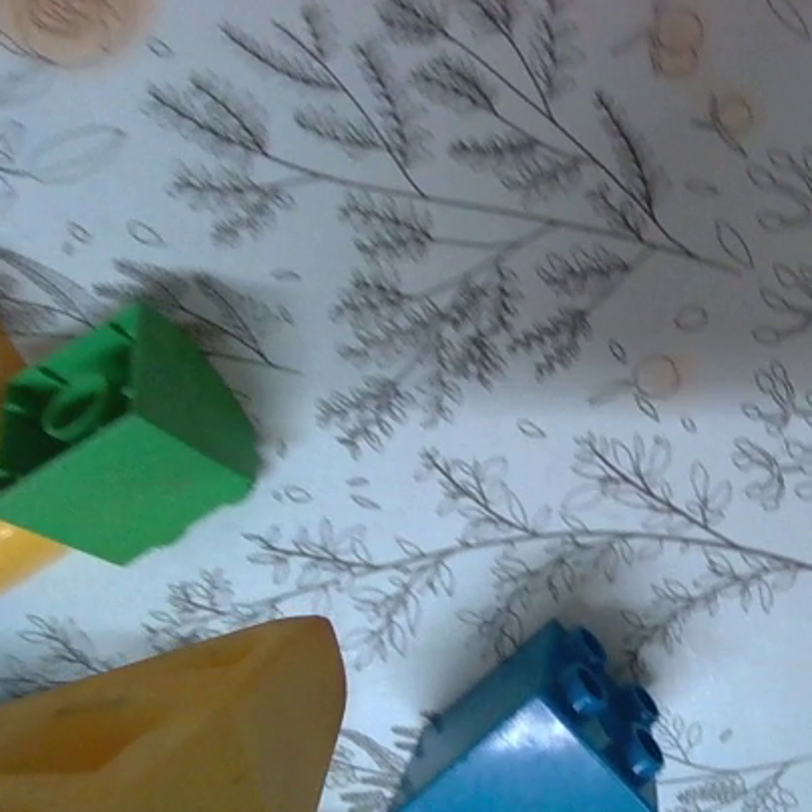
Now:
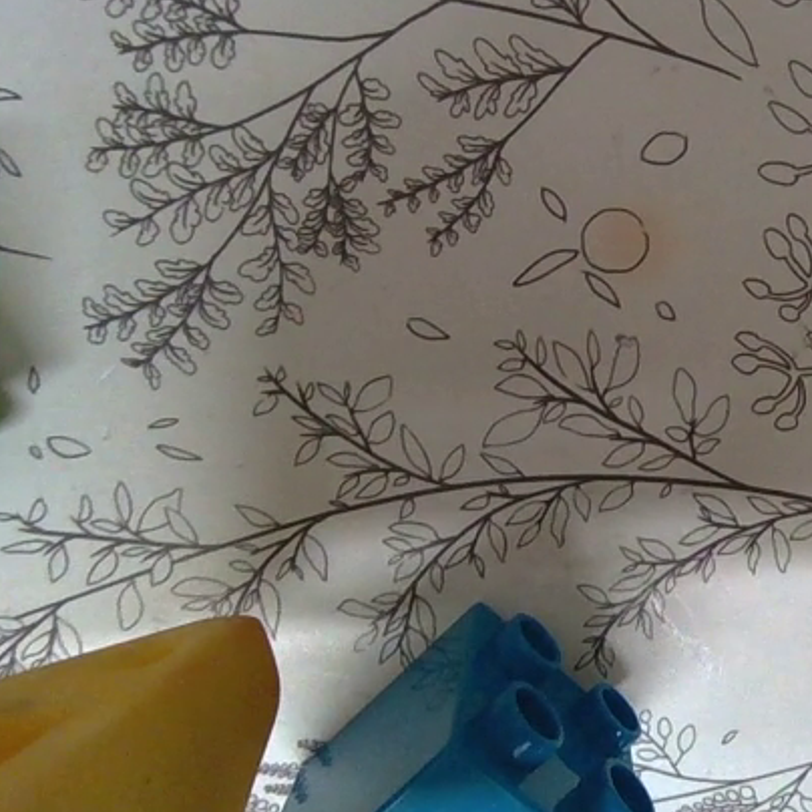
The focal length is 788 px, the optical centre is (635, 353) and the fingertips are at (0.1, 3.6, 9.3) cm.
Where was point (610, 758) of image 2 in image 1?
[636, 722]
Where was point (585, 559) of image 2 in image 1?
[627, 593]
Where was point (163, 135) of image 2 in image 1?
[378, 301]
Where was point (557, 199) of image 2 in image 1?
[620, 348]
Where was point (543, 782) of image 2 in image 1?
[593, 732]
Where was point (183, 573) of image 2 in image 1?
[359, 584]
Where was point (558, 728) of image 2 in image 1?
[603, 696]
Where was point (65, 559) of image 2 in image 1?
[286, 569]
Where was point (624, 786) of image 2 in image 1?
[645, 742]
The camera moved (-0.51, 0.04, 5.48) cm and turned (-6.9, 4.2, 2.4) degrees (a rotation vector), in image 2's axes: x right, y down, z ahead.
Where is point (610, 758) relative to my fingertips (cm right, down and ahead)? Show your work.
In image 1: (636, 722)
Lens distortion: small
Without the rotation = (636, 722) rotated by (6.9, -4.2, -2.4) degrees = (592, 613)
Parallax in y = 613 - 758 = -145 px
Pixels from centre = 613 - 353 = 260 px
Depth = (focal length * move down - pixels from centre * move ahead) / parallax = (788 * 0.04 - 260 * 5.48) / (-145) = (31.52 - 1424.8) / (-145) = -1393.28 / (-145) = 9.6 cm
Right of the camera = (x - centre x) * depth / focal length = (610 - 635) * 9.6 / 788 = -0.3 cm
Down from the camera = (y - centre y) * depth / focal length = (758 - 353) * 9.6 / 788 = 4.9 cm
Offset = (right, down, depth) - fingertips = (-0.3, 4.9, 9.6) - (0.1, 3.6, 9.3) = (-0.4, 1.3, 0.3) cm
Between the fingers? maybe
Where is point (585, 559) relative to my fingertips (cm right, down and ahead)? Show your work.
In image 1: (627, 593)
Lens distortion: small
Without the rotation = (627, 593) rotated by (6.9, -4.2, -2.4) degrees = (578, 494)
Parallax in y = 494 - 559 = -65 px
Pixels from centre = 494 - 353 = 141 px
Depth = (focal length * move down - pixels from centre * move ahead) / parallax = (788 * 0.04 - 141 * 5.48) / (-65) = (31.52 - 772.68) / (-65) = -741.16 / (-65) = 11.4 cm
Right of the camera = (x - centre x) * depth / focal length = (585 - 635) * 11.4 / 788 = -0.7 cm
Down from the camera = (y - centre y) * depth / focal length = (559 - 353) * 11.4 / 788 = 3.0 cm
Offset = (right, down, depth) - fingertips = (-0.7, 3.0, 11.4) - (0.1, 3.6, 9.3) = (-0.8, -0.6, 2.1) cm
Between the fingers? no
